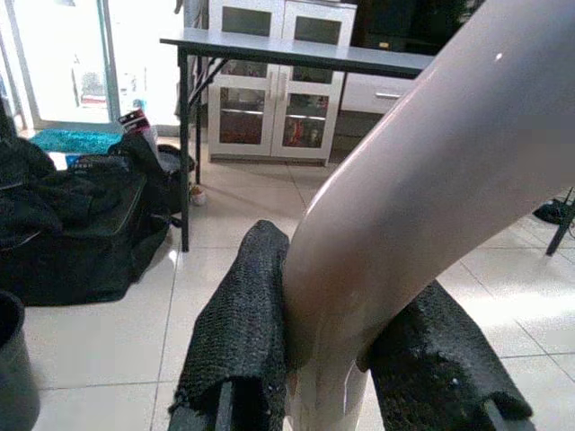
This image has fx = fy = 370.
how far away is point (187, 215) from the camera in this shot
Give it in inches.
47.8 inches
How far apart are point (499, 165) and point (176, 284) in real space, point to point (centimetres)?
116.0 centimetres
